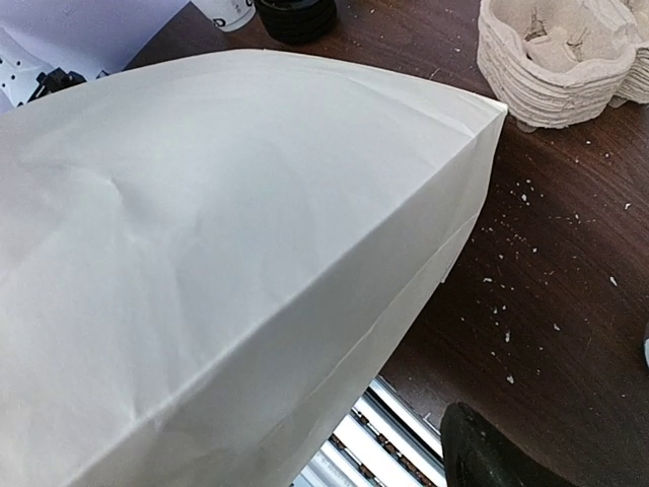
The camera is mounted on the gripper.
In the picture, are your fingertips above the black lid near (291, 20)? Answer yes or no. no
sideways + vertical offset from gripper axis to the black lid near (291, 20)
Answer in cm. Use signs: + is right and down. -4.3, -18.0
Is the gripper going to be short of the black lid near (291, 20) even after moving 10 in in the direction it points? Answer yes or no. yes
